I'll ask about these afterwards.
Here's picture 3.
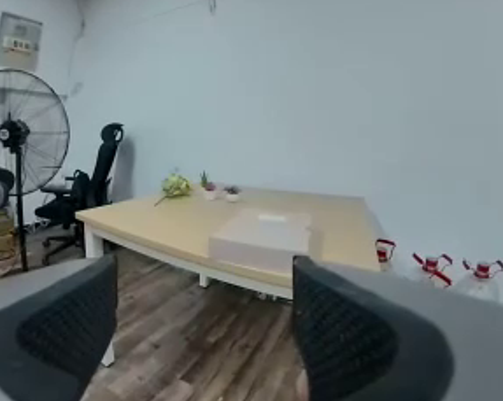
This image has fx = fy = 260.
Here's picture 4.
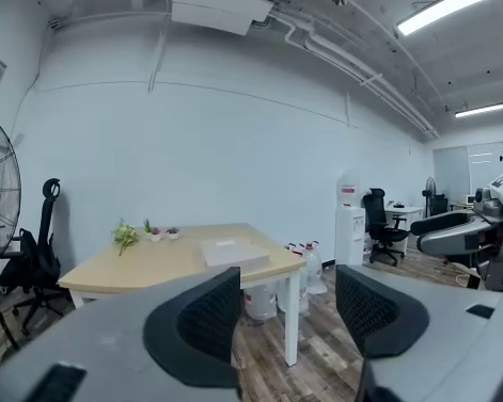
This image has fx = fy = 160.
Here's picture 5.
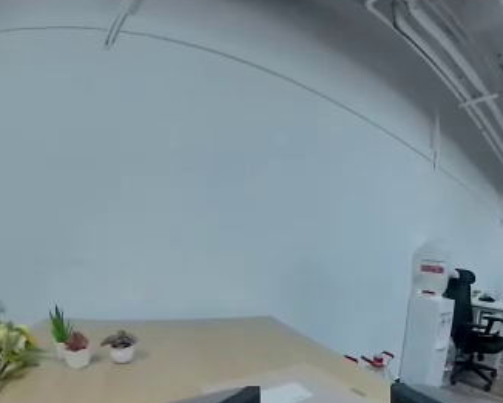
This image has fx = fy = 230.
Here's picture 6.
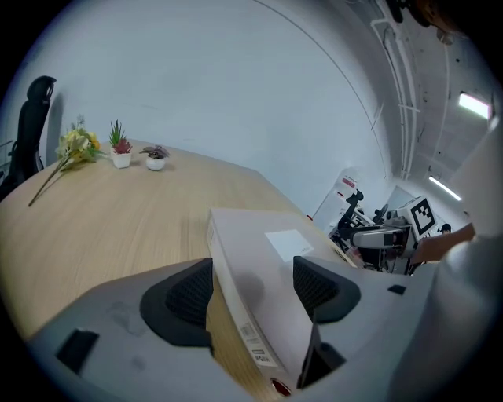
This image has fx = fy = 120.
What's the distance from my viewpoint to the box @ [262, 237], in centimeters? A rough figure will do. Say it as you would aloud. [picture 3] Sixty-nine centimetres.
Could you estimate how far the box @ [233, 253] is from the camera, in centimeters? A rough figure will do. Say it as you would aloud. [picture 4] Sixty-four centimetres.
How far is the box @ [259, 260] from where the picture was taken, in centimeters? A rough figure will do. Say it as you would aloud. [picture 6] Thirteen centimetres.
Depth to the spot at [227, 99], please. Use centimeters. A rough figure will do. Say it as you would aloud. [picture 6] Sixty-three centimetres.
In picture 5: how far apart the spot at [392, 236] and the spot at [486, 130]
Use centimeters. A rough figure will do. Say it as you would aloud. One hundred ninety-four centimetres.
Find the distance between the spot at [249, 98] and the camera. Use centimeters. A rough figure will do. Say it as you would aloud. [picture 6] Sixty-seven centimetres.
